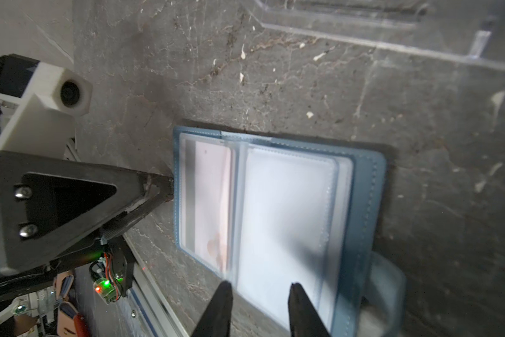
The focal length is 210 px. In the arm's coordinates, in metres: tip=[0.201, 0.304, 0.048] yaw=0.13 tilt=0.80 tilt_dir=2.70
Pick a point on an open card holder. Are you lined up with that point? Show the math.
Open card holder: at (366, 190)
Spot straight below the gripper: (291, 267)
Error right in the picture ~ 0.036 m
Error up in the picture ~ 0.043 m
Picture right, in the arm's axes = (cos(yaw), sin(yaw)) = (cos(0.13), sin(0.13)) = (0.992, 0.130)
Picture up, in the arm's axes = (-sin(yaw), cos(yaw)) = (-0.130, 0.992)
Move = error right * picture right + error up * picture up = 0.036 * (0.992, 0.130) + 0.043 * (-0.130, 0.992) = (0.030, 0.047) m
Goal = tip + move = (0.201, 0.304) + (0.030, 0.047) = (0.231, 0.351) m
Distance to move = sqrt(0.030**2 + 0.047**2) = 0.056 m
Lined up (within 0.02 m)? 0.056 >= 0.02, so no
